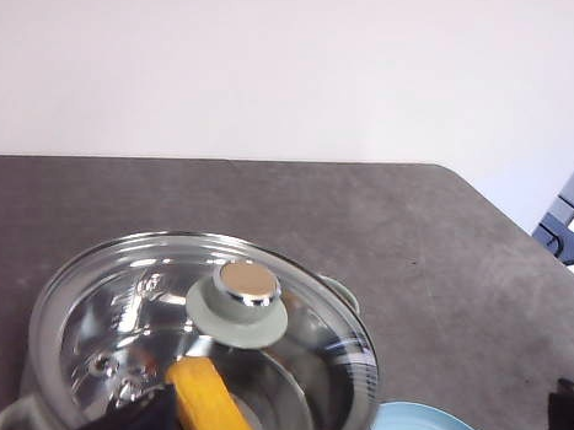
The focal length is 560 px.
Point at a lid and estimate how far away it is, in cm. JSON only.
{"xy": [144, 301], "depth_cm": 43.6}
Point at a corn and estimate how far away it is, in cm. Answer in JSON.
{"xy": [204, 391], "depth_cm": 39.4}
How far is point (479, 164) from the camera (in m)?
1.328
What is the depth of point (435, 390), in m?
0.659
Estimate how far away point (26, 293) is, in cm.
54.3
